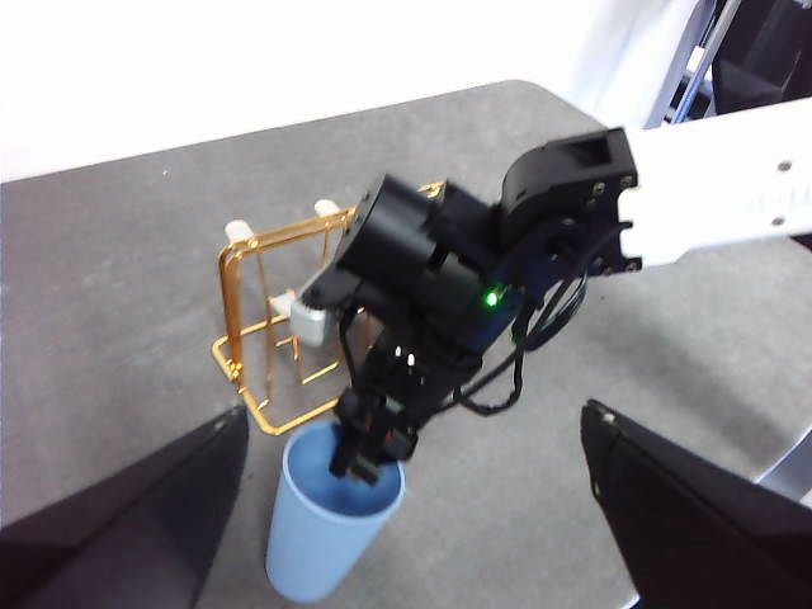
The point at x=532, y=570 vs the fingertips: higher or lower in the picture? lower
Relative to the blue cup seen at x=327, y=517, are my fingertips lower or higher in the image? higher
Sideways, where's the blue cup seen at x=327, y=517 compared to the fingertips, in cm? left by 5.0 centimeters
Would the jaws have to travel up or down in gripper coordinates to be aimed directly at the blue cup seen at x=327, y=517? down
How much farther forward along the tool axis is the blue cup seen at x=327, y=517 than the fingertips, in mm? 154 millimeters
